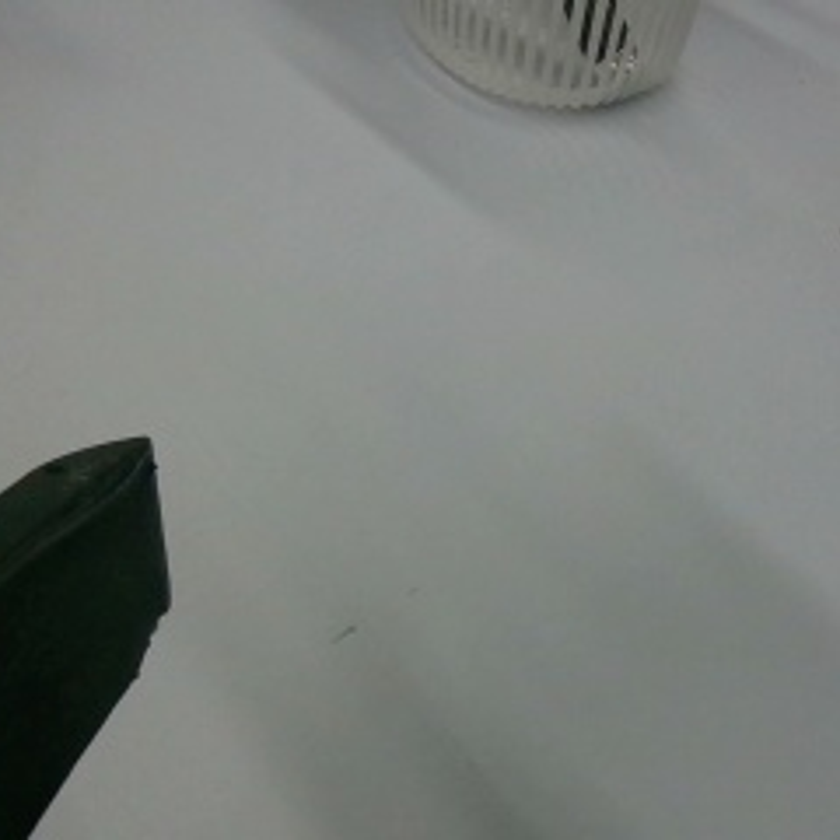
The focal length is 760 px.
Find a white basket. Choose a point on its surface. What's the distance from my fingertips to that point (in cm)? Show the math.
Where the fingertips would meet: pixel (527, 463), depth: about 11.2 cm
White basket: pixel (558, 54), depth: about 27.2 cm
Ahead = object depth - fingertip depth = 27.2 - 11.2 = 16.0 cm
Right of the fingertips: about 2.4 cm
Down from the fingertips: about -13.7 cm
Straight-line distance = sqrt(ahead^2 + right^2 + down^2) = sqrt(16.0^2 + 2.4^2 + (-13.7)^2) = 21.2 cm
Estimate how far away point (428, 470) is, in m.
0.21
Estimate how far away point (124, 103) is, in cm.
29.3
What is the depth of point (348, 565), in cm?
19.4
